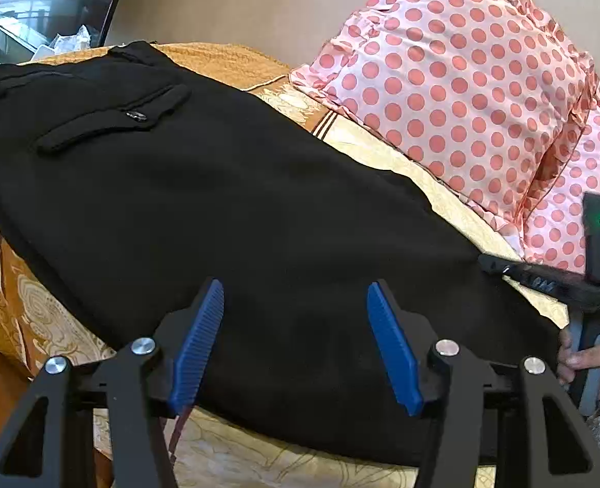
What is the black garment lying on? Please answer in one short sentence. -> The black garment is lying on a gold and cream patterned cover.
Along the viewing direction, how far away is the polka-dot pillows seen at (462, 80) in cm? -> Approximately 41.1 centimetres
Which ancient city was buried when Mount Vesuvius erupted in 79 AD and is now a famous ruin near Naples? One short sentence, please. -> Pompeii was buried by the eruption of Mount Vesuvius in 79 AD.
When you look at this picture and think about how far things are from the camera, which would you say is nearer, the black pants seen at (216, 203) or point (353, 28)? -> The black pants seen at (216, 203)
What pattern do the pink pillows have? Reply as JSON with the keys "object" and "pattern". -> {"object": "pink pillows", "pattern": "polka dots"}
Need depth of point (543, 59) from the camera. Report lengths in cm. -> Approximately 37.1 centimetres
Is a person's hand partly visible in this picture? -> Yes, at the right edge.
